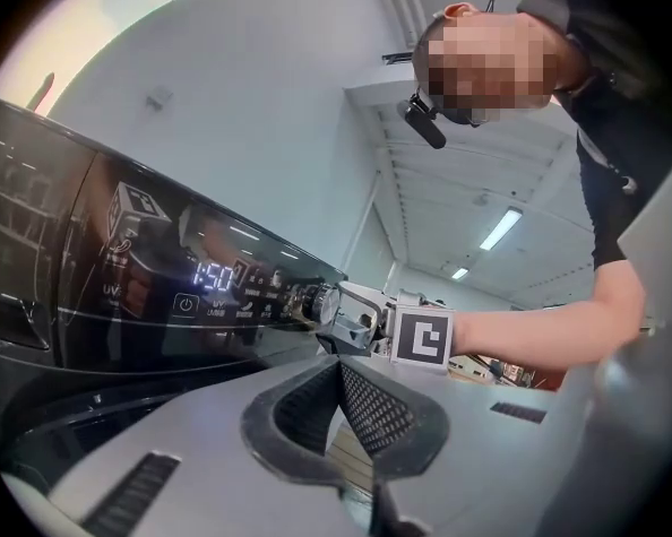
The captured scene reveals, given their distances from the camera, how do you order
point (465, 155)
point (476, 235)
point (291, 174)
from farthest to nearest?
point (476, 235) > point (465, 155) > point (291, 174)

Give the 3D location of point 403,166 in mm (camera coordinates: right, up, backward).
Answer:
(964, 1470, -2169)

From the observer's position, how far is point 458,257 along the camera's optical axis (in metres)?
4.068

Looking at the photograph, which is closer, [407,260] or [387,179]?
[387,179]

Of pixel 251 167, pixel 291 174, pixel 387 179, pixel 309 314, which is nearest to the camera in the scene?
pixel 309 314

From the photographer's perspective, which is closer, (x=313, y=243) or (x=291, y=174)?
(x=291, y=174)

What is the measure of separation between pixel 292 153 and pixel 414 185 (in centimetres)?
220.8

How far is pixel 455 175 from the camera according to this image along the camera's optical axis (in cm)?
185.9

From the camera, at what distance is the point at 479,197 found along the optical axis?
5.136 feet

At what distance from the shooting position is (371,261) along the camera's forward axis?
3.664 meters

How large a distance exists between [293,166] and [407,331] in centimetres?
121.0

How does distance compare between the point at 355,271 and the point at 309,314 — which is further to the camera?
the point at 355,271

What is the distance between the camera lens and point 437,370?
0.124 m

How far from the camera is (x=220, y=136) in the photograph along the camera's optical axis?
0.600 m

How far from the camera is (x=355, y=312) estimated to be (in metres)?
3.897

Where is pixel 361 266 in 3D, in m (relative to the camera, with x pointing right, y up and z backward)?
(0.486, 0.043, -3.243)

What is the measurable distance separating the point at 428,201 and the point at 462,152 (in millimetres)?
1231

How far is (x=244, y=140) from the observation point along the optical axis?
2.326 ft

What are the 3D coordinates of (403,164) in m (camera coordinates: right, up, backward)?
(0.949, 1.480, -2.127)

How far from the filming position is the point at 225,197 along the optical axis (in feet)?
2.445

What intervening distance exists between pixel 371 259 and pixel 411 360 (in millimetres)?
3567

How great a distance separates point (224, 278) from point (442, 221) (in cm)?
374.5

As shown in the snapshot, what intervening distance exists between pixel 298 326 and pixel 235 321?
9.8 cm
